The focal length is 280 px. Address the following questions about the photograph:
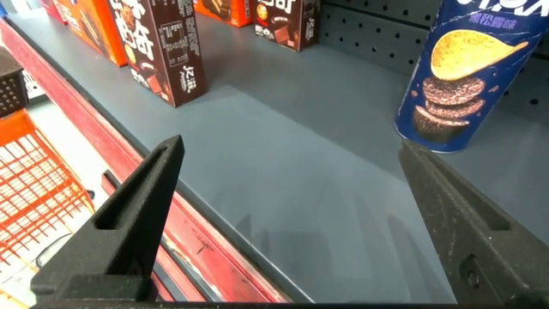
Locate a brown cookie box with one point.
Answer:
[163, 51]

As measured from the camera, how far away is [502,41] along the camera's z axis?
0.492ft

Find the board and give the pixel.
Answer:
(300, 172)

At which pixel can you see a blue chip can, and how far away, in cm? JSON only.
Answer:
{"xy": [463, 77], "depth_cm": 17.0}

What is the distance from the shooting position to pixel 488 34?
5.99 inches

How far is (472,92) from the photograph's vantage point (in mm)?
174

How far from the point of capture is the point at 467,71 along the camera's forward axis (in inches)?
6.58
